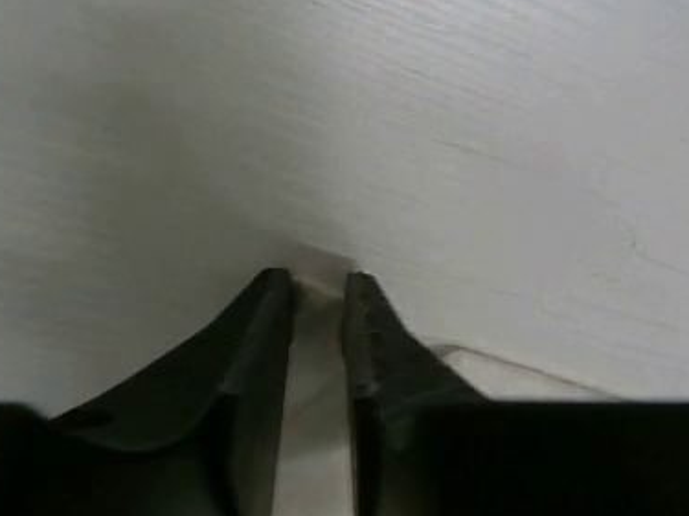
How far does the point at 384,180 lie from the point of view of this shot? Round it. 15 centimeters
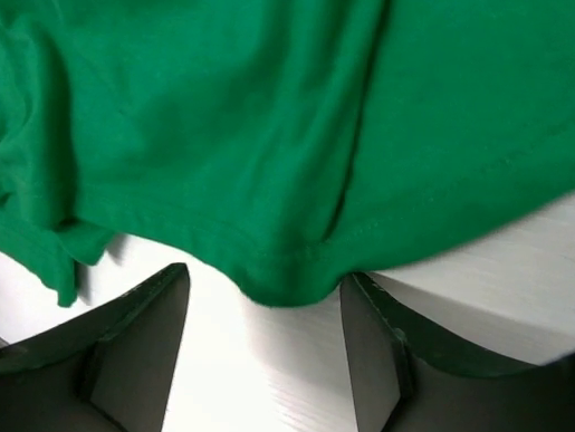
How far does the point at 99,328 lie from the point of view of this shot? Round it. 9 centimeters
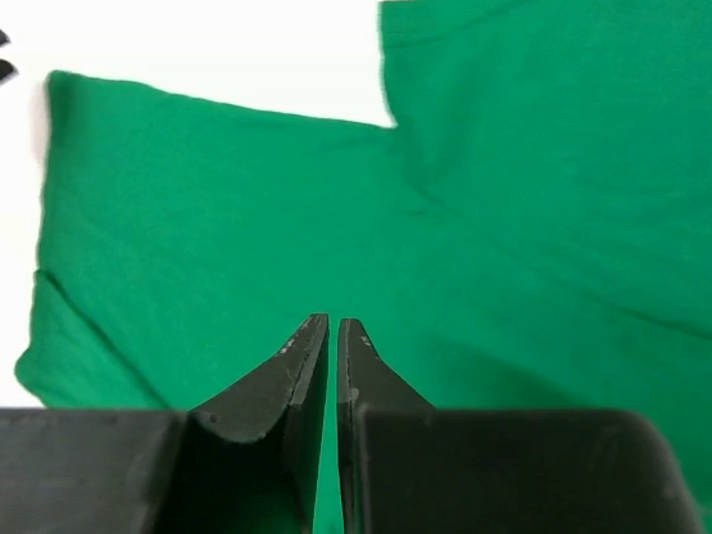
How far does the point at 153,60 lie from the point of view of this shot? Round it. 38 centimeters
